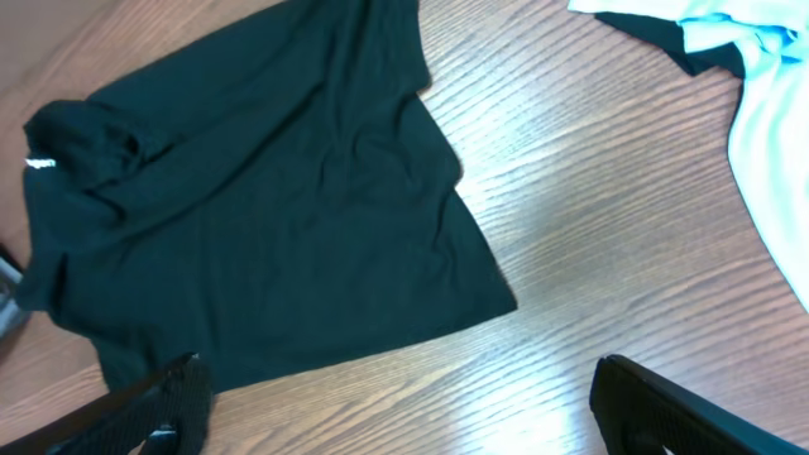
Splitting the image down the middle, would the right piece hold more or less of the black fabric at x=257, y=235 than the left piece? less
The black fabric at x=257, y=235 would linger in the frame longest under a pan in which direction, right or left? left
